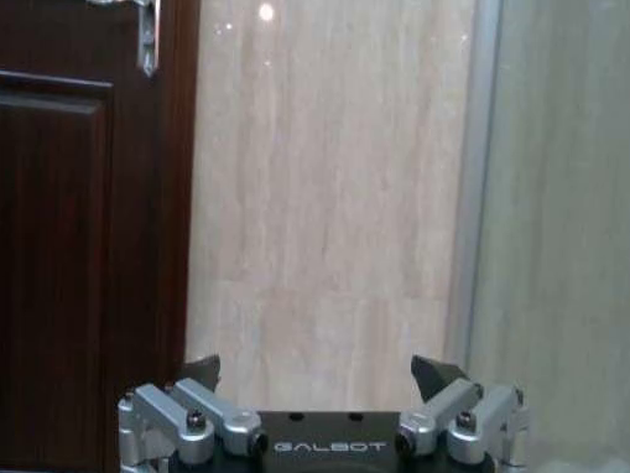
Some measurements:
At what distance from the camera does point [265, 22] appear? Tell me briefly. Around 29.5 inches.
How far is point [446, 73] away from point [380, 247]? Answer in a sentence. My estimate is 11.5 inches.
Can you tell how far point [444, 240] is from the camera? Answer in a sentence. It's 33.1 inches away.
